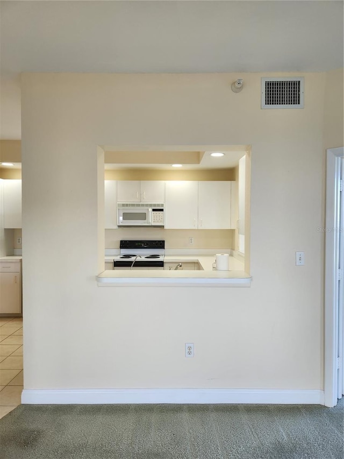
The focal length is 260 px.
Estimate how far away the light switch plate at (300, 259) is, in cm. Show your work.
Edges: (300, 251), (299, 266)
Real span ≈ 11.7 cm
Apparent span = √((300 - 299)² + (266 - 251)²) = 15 px
Distance from the camera = focal length × real span / apparent span = 260 × 11.7 / 15 = 202.8 cm
